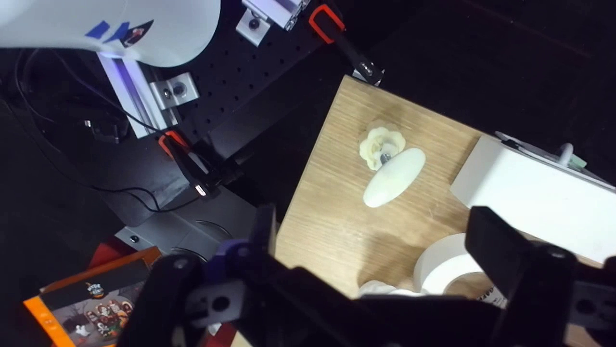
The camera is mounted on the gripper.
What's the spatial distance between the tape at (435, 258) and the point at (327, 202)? About 15.5 cm.
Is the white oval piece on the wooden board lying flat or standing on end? Lying flat
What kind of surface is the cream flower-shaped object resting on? A light wooden board
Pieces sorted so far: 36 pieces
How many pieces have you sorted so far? I have sorted 36 pieces so far.
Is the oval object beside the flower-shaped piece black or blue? White
